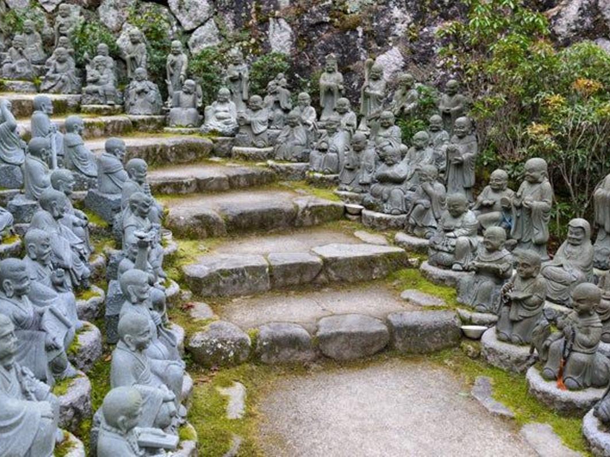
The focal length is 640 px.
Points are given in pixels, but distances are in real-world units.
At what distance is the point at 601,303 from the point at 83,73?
1425cm

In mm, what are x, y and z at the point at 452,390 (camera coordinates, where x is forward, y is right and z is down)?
(7072, 1628, 1793)

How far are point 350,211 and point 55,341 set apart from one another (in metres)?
6.91

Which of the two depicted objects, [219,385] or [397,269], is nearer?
[219,385]

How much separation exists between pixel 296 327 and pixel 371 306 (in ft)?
4.29

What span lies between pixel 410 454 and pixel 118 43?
15238 mm

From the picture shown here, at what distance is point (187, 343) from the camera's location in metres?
7.17

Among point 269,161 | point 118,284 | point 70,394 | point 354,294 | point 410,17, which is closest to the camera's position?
point 70,394

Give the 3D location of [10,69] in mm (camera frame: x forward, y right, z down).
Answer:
(16007, -7295, -3950)

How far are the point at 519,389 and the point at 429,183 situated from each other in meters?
4.13

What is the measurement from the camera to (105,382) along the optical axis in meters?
6.26

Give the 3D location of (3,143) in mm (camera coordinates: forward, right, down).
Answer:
(9247, -4311, -1217)

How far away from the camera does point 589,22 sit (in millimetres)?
13994

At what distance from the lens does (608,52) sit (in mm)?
12879

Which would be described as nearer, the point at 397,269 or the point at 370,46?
the point at 397,269

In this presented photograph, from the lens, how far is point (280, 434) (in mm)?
6154

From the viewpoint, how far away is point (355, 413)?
658cm

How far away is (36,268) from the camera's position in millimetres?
5903

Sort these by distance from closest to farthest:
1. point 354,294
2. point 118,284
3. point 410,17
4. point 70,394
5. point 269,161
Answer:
point 70,394, point 118,284, point 354,294, point 269,161, point 410,17

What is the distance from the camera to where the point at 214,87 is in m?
16.8

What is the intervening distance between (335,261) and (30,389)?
537cm

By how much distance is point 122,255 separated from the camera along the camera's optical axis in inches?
277

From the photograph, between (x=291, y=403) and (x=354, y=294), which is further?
(x=354, y=294)
